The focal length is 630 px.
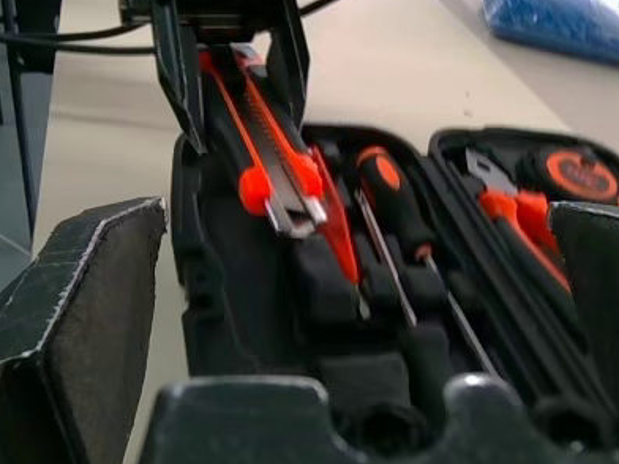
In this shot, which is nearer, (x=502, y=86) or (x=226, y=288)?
(x=226, y=288)

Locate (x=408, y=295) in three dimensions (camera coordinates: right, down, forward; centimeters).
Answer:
(4.4, 2.8, 27.6)

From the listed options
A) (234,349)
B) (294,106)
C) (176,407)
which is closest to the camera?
(176,407)

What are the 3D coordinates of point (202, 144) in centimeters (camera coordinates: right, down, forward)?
(-4.5, -3.7, 26.4)

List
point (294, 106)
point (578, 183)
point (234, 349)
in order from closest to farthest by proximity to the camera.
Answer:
point (234, 349), point (294, 106), point (578, 183)

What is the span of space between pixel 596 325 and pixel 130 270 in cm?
6.6

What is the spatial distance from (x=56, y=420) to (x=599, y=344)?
71 mm

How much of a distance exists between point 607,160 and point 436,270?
0.582ft

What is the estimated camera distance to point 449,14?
2.146 ft

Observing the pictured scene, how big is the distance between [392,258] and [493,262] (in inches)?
1.85

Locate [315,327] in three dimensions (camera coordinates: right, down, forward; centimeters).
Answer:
(0.3, 3.9, 25.9)

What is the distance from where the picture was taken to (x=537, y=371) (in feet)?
0.825

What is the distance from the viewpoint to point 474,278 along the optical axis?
11.35 inches

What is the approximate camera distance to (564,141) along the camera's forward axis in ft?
1.333

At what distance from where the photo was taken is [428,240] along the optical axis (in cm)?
30.5

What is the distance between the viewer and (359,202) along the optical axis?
0.324 m

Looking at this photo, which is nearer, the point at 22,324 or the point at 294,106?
the point at 22,324

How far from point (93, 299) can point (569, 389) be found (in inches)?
8.70

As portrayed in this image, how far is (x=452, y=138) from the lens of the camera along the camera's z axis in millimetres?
389

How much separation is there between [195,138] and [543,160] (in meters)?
0.227

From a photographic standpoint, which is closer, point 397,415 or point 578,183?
point 397,415

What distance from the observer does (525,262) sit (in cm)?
28.9

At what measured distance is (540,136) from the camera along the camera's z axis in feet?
1.321
